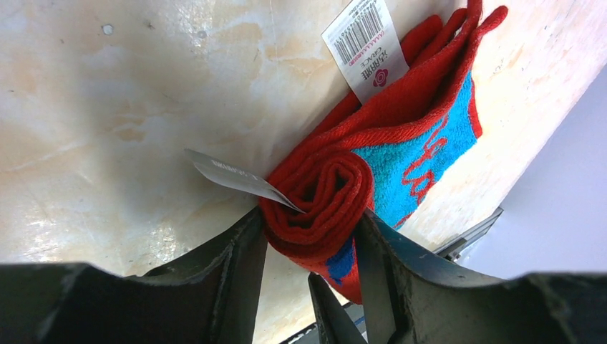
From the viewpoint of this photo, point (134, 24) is 8 cm away.
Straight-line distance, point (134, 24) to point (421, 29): 13 cm.
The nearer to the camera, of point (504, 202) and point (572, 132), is point (572, 132).
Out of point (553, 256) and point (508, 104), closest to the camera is point (508, 104).
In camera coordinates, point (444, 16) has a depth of 16 cm.
